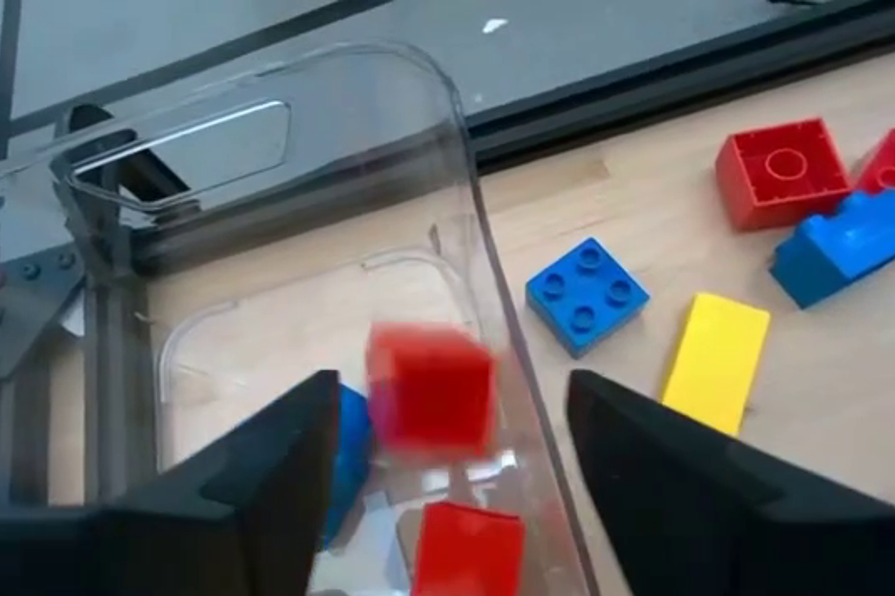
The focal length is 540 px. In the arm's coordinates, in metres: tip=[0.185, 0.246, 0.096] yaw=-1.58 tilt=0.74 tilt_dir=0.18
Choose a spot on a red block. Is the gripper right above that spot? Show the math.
Red block: at (780, 168)
Where the gripper would land: (474, 456)
Offset right in the image ≈ 0.118 m
Offset up in the image ≈ 0.098 m
Image right, in the arm's axes = (cos(yaw), sin(yaw)) = (cos(-1.58), sin(-1.58)) = (-0.009, -1.000)
Image up, in the arm's axes = (-sin(yaw), cos(yaw)) = (1.000, -0.009)
Move = offset right × image right + offset up × image up = 0.118 × (-0.009, -1.000) + 0.098 × (1.000, -0.009) = (0.097, -0.119) m
Goal = tip + move = (0.185, 0.246) + (0.097, -0.119) = (0.282, 0.127) m
Length of the move = √(0.097² + (-0.119)²) = 0.154 m
Lined up (within 0.02 m)? 0.154 ≥ 0.02, so no
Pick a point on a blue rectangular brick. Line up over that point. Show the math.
Blue rectangular brick: at (586, 295)
Where the gripper would land: (474, 456)
Offset right in the image ≈ 0.045 m
Offset up in the image ≈ 0.054 m
Image right, in the arm's axes = (cos(yaw), sin(yaw)) = (cos(-1.58), sin(-1.58)) = (-0.009, -1.000)
Image up, in the arm's axes = (-sin(yaw), cos(yaw)) = (1.000, -0.009)
Move = offset right × image right + offset up × image up = 0.045 × (-0.009, -1.000) + 0.054 × (1.000, -0.009) = (0.054, -0.045) m
Goal = tip + move = (0.185, 0.246) + (0.054, -0.045) = (0.239, 0.201) m
Length of the move = √(0.054² + (-0.045)²) = 0.070 m
Lined up to begin with (within 0.02 m)? 0.070 ≥ 0.02, so no
